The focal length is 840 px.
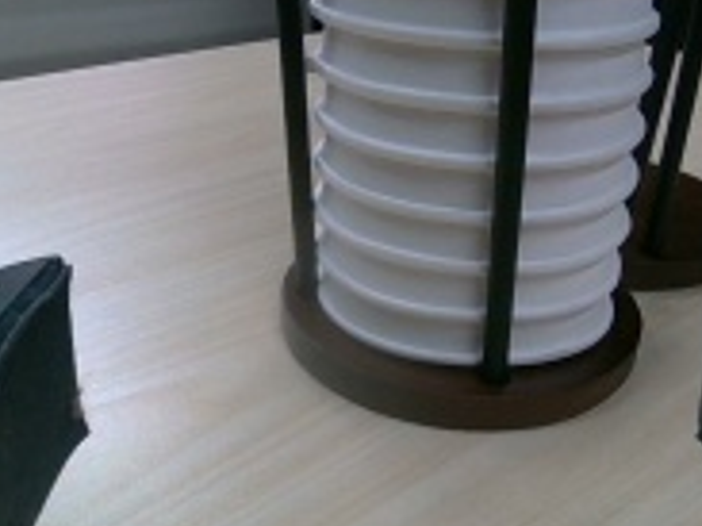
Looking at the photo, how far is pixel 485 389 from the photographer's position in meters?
0.213

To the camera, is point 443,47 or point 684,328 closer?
point 443,47

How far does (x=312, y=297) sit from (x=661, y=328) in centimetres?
11.2

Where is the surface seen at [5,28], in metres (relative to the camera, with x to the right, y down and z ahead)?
(-0.642, -0.434, 1.504)

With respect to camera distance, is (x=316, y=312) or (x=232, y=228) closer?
(x=316, y=312)

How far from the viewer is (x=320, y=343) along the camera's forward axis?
0.744 ft

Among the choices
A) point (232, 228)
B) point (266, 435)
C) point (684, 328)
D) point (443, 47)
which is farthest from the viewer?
point (232, 228)

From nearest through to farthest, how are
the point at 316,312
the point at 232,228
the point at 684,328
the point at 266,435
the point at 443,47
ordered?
the point at 443,47 → the point at 266,435 → the point at 316,312 → the point at 684,328 → the point at 232,228

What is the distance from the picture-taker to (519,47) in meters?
0.173

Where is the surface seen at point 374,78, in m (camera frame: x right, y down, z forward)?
(0.005, -0.043, 0.195)

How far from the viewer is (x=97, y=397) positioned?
221mm

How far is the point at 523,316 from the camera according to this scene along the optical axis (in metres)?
0.212

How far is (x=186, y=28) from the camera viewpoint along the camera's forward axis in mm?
1790

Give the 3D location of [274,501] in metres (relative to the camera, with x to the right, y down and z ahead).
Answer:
(-0.018, 0.054, 0.190)

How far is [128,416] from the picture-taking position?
21.5 cm

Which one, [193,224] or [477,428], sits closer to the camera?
[477,428]

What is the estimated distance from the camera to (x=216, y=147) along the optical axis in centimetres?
40.5

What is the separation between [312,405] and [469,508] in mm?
53

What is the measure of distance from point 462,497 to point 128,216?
0.189 m

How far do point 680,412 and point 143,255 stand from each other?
0.599 ft

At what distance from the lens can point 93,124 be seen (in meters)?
0.431

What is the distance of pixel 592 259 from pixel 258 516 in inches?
4.10

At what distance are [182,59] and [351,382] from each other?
399mm
